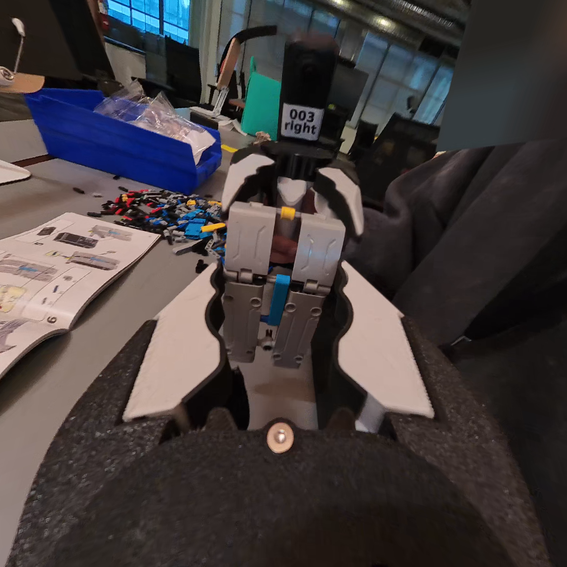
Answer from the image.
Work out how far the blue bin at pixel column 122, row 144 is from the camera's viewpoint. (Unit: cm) 43.5
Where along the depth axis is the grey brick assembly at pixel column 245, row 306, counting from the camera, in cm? 14.3
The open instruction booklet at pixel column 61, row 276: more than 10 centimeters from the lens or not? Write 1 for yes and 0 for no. 1
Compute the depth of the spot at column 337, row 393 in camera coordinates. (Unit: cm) 7.6
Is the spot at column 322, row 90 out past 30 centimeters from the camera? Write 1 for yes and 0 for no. 0
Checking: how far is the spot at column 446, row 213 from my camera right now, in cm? 33.0
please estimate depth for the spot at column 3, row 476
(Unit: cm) 14.1
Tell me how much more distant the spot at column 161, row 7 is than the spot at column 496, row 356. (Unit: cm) 434.9
